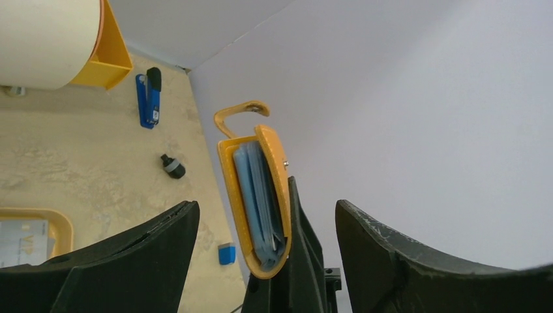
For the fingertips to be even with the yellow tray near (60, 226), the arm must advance 13.3 cm.
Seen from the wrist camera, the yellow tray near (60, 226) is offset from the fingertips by 33.6 cm left.
